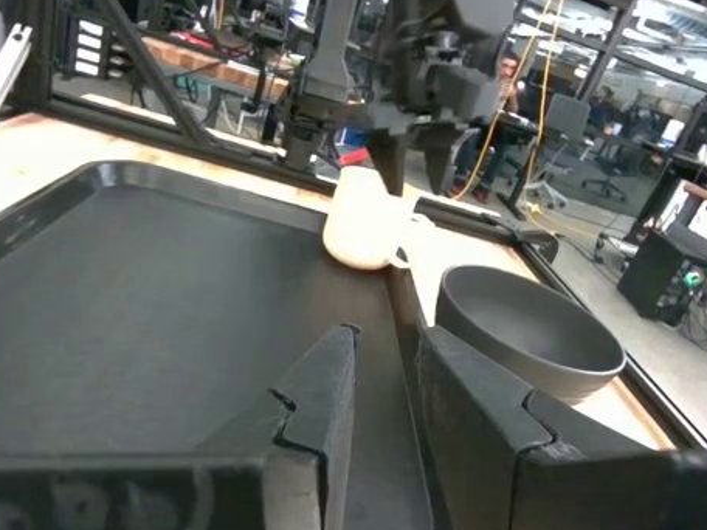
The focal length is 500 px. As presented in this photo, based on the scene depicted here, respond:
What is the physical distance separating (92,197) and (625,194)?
4.582m

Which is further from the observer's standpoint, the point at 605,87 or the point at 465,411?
the point at 605,87

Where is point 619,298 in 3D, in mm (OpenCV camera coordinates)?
(1783, 224, 3390)

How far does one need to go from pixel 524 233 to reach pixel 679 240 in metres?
3.041

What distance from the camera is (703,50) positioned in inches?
155.17

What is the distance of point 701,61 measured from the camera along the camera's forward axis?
12.983 ft

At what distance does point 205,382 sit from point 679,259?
133.76 inches

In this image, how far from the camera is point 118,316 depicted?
354mm

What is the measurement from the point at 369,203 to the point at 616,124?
4.313 m

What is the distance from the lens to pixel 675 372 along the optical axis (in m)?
2.602

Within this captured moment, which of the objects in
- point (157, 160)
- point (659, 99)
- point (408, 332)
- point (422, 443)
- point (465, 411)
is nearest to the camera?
point (465, 411)

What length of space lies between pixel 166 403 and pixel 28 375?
0.078 m

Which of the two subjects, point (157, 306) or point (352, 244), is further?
point (352, 244)

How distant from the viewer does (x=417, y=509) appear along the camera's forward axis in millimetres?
287

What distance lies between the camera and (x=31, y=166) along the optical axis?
0.526 meters

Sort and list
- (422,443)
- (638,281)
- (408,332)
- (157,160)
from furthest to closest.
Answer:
(638,281), (157,160), (408,332), (422,443)

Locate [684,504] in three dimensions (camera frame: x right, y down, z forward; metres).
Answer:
(0.024, 0.017, 0.036)

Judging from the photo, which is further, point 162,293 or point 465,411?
point 162,293

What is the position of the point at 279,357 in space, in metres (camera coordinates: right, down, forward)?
(-0.054, 0.068, 0.371)

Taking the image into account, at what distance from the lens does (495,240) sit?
0.799m

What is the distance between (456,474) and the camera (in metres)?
0.081

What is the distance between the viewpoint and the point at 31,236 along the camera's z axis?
1.325ft
